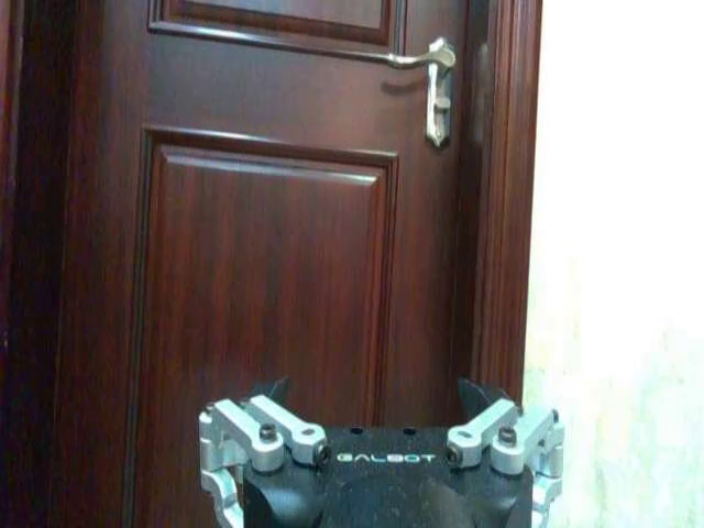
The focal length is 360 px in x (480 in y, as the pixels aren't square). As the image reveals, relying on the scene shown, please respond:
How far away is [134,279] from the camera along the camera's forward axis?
0.59 metres

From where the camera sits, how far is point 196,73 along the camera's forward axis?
1.956 feet

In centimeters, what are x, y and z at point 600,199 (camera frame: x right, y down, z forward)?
(38.1, -8.2, 55.6)

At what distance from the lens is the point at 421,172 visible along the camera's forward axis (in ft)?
2.07

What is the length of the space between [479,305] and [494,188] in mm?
136

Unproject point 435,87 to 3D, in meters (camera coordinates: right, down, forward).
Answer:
(0.135, -0.238, 0.620)

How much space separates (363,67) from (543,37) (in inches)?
11.30

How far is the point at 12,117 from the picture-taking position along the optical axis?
1.584ft

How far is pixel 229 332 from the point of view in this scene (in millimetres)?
606

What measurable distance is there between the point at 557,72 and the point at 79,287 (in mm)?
805

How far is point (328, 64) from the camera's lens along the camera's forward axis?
0.61 metres

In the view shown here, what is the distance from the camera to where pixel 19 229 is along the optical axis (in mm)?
495

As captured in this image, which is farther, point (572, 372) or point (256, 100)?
point (256, 100)

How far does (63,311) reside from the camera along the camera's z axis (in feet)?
1.87

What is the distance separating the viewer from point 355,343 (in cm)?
62.7

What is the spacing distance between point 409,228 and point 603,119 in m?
0.33

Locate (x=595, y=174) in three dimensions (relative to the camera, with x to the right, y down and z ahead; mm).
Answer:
(373, -111, 555)

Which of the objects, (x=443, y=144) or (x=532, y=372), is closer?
(x=532, y=372)

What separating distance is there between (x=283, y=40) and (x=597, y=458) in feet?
2.39

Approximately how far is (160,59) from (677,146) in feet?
2.78

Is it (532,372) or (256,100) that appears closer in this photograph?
(532,372)
